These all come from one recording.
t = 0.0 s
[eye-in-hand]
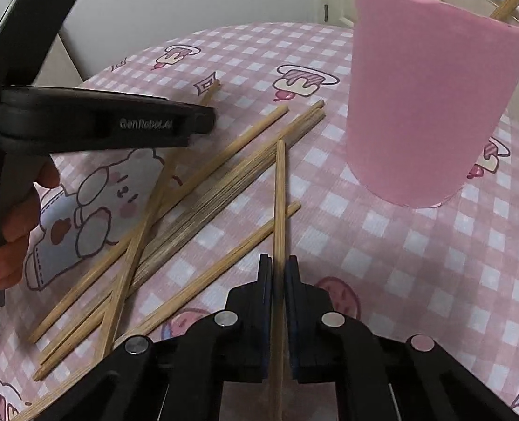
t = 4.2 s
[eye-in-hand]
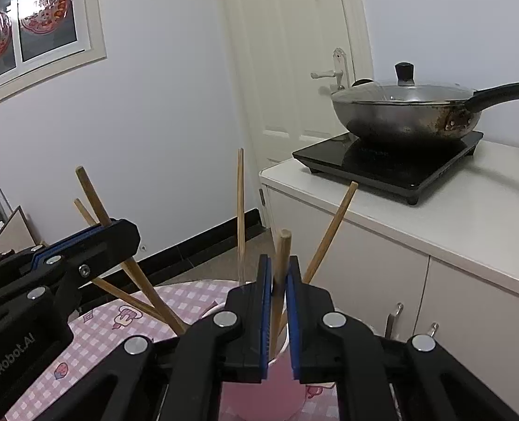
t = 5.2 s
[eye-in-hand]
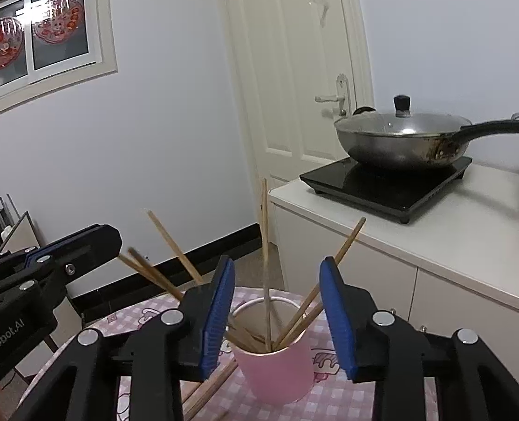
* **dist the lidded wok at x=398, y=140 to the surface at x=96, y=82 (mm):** 1476
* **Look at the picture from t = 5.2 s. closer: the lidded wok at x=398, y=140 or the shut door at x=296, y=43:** lidded wok
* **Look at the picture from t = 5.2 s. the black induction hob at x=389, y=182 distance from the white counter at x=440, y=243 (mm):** 181
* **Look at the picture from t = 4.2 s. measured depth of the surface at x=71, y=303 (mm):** 77
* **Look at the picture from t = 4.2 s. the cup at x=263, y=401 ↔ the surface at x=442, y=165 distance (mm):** 410
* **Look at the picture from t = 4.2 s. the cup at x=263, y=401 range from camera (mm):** 194
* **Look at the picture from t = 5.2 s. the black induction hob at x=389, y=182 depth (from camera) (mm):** 523
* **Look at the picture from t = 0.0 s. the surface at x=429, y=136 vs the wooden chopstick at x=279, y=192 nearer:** surface at x=429, y=136
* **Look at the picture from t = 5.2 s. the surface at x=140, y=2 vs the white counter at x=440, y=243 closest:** white counter at x=440, y=243
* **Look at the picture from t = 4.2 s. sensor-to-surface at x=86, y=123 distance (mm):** 1256
